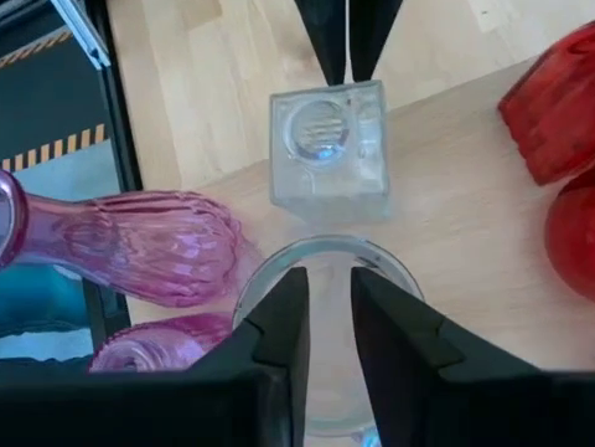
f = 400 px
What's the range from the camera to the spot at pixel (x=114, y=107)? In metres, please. ~0.472 metres.
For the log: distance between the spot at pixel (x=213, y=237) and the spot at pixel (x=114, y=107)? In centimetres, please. ~33.5 centimetres.
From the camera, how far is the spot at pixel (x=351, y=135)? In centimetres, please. ~17.3 centimetres.
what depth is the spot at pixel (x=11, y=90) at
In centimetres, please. ~161.7 centimetres.
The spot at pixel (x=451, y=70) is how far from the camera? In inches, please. ~15.1 inches.
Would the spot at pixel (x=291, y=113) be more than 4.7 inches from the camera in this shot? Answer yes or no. Yes.
